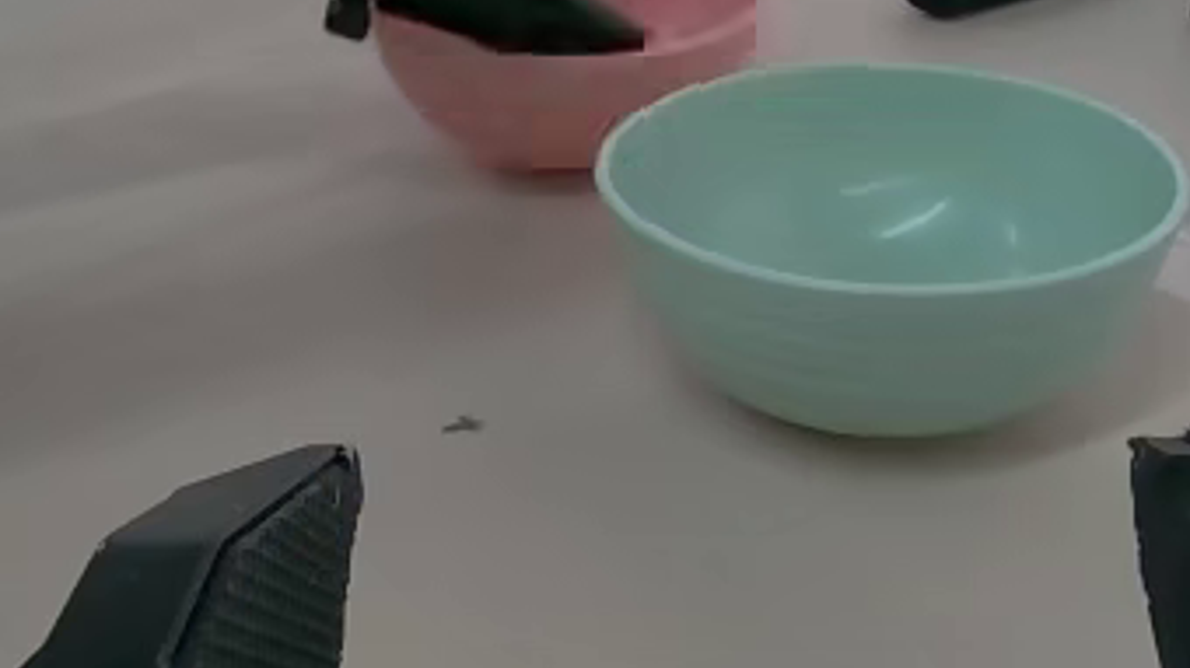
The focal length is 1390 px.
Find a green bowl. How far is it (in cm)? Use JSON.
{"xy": [890, 250], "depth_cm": 36.6}
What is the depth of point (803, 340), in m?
0.280
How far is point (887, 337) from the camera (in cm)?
27.2
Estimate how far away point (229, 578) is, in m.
0.075
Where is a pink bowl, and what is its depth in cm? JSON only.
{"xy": [516, 110], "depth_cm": 40.5}
